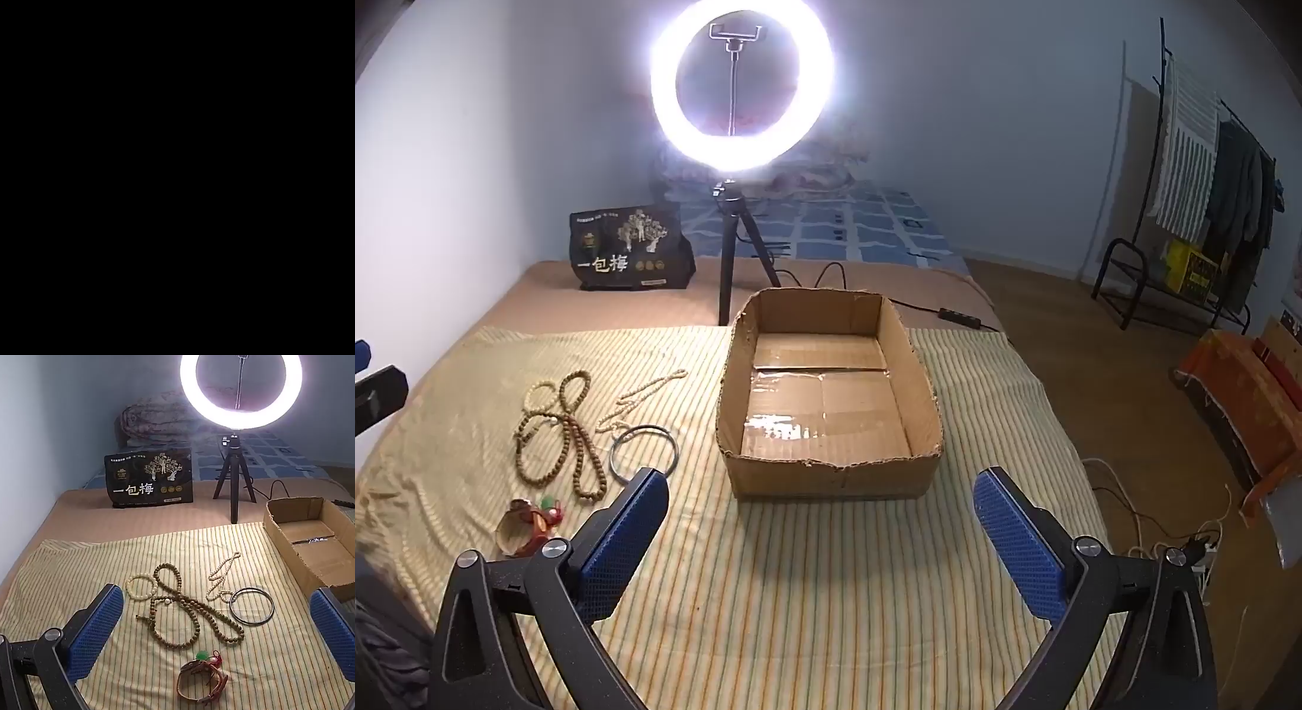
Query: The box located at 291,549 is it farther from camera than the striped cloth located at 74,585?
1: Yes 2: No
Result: 2
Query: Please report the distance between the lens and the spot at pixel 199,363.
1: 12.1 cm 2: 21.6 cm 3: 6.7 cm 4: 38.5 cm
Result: 4
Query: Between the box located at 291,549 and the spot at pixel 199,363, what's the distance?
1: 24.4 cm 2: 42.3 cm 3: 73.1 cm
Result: 2
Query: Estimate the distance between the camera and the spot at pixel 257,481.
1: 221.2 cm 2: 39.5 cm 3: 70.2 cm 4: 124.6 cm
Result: 3
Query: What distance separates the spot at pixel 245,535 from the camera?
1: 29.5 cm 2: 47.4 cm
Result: 2
